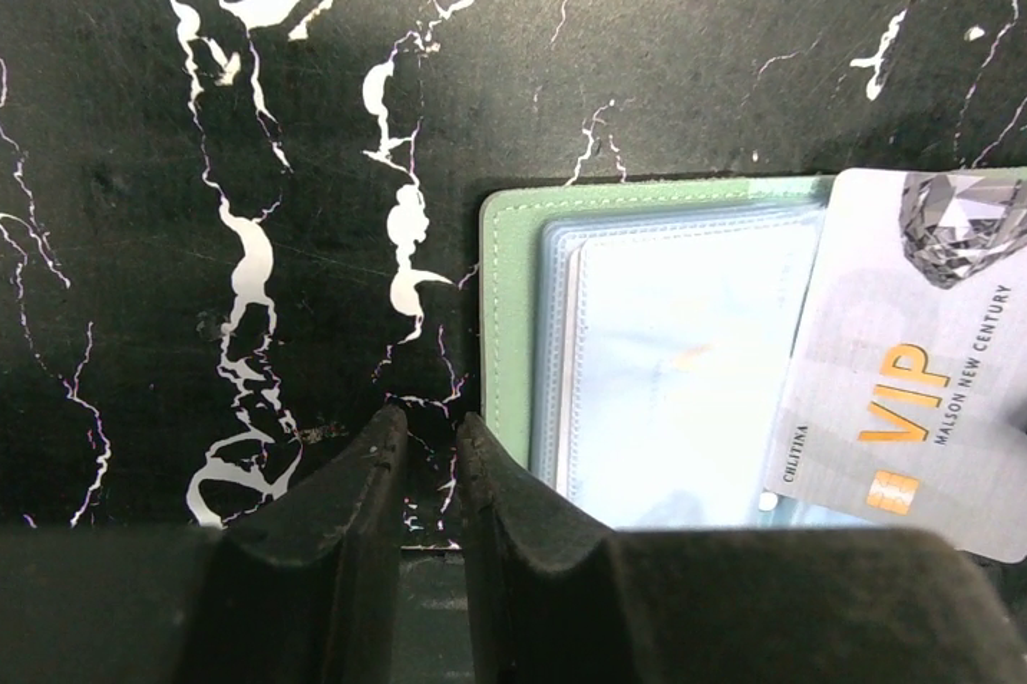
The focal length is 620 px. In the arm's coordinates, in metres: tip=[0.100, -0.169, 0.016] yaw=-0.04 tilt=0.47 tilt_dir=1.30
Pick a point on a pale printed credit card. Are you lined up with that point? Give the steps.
Pale printed credit card: at (920, 387)
Where the gripper would land: (426, 418)
Offset right in the image: about 0.100 m
Offset up in the image: about 0.017 m
Image right, in the arm's axes = (cos(yaw), sin(yaw)) = (cos(-0.04), sin(-0.04)) = (0.999, -0.040)
Image up, in the arm's axes = (-sin(yaw), cos(yaw)) = (0.040, 0.999)
Move = offset right * image right + offset up * image up = 0.100 * (0.999, -0.040) + 0.017 * (0.040, 0.999) = (0.101, 0.013) m
Target = tip + move = (0.100, -0.169) + (0.101, 0.013) = (0.201, -0.156) m
Distance to move = sqrt(0.101^2 + 0.013^2) = 0.102 m
Lined up (within 0.02 m)? 0.102 >= 0.02, so no
